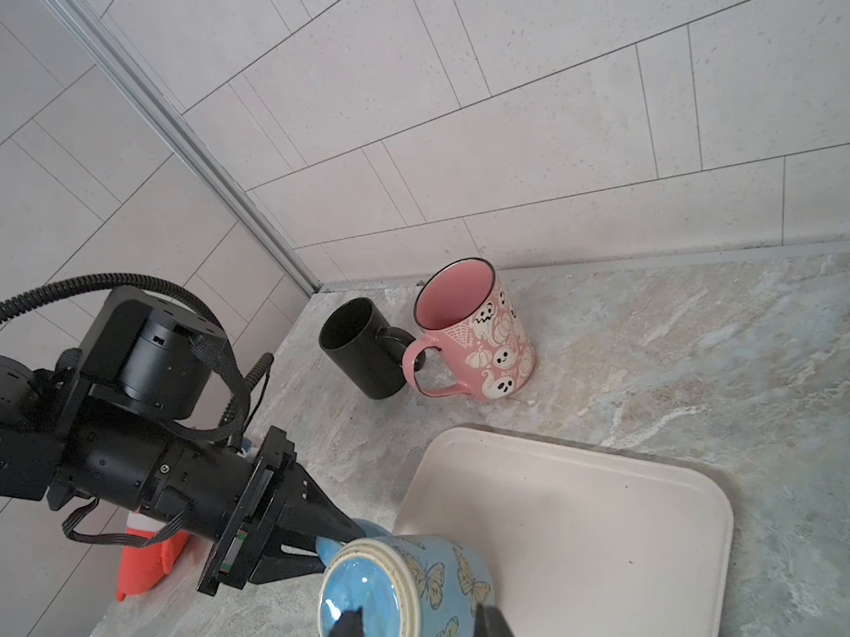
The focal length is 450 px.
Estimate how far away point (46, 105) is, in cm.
62.0
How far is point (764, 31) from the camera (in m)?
0.330
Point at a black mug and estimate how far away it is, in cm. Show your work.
Pixel: (362, 343)
Endpoints: (335, 311), (405, 381)
Size in the image = √((405 − 335)² + (381 − 311)²) = 99 px
True size ≈ 12.3 cm
Distance = focal length × true size ÷ size in the image = 450 × 12.3 ÷ 99 = 55.9 cm
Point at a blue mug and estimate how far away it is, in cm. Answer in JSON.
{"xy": [415, 582], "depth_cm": 27.0}
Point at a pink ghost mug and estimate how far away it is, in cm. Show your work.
Pixel: (492, 346)
Endpoints: (428, 280), (486, 398)
Size in the image = √((486 − 428)² + (398 − 280)²) = 131 px
True size ≈ 12.9 cm
Distance = focal length × true size ÷ size in the image = 450 × 12.9 ÷ 131 = 44.3 cm
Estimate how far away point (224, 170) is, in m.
0.766
